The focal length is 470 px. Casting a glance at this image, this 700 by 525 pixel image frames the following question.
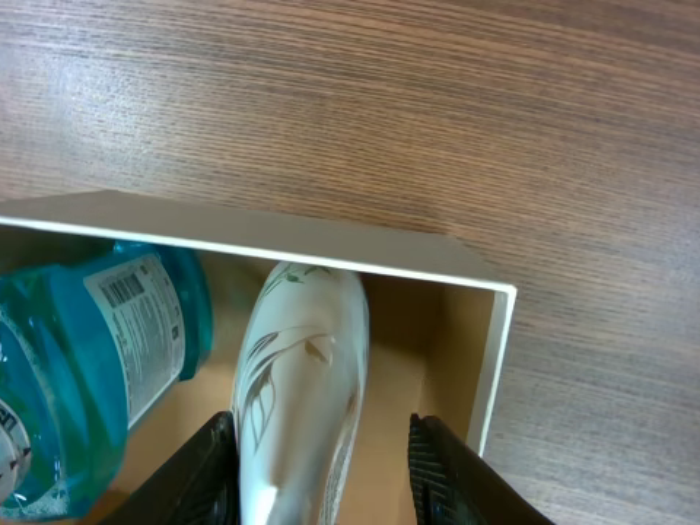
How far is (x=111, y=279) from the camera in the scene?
6.66 inches

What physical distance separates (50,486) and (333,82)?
200 millimetres

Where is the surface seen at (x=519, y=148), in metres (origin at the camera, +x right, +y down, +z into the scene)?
(0.085, -0.057, 0.238)

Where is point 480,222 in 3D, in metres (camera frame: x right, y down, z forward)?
(0.067, -0.021, 0.246)

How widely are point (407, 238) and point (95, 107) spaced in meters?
0.17

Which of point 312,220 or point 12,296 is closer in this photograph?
point 12,296

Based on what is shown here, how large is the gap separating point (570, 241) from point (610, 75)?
0.08 m

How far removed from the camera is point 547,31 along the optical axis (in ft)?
0.75

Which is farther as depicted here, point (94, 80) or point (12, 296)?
point (94, 80)

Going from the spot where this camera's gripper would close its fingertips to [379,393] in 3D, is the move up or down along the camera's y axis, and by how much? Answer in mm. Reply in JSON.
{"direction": "down", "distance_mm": 38}

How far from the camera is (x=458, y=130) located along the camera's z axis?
0.24 meters

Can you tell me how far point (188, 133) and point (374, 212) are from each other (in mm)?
103

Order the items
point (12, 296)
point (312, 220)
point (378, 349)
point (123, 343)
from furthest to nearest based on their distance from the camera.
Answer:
point (378, 349) → point (312, 220) → point (123, 343) → point (12, 296)

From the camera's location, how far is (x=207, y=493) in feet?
0.23

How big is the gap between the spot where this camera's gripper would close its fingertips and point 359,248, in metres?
0.09

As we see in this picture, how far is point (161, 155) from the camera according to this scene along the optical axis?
0.24 meters

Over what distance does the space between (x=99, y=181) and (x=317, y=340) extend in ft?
0.64

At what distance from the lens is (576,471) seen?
0.900ft

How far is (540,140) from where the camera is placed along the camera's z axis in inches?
9.36

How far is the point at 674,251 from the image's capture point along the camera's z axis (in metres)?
0.25

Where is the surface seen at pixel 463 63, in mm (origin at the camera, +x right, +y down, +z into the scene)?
(55, -97, 231)

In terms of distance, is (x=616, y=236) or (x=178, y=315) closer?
(x=178, y=315)

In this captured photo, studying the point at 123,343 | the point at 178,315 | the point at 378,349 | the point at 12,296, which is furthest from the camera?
the point at 378,349

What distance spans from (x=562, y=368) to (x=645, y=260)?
71mm

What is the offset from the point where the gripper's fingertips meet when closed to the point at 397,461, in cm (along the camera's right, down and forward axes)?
(3.0, 8.0, 17.8)

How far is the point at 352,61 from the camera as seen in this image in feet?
0.76

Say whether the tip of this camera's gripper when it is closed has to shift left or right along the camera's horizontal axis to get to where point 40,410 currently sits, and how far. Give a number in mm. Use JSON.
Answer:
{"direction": "left", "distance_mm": 80}
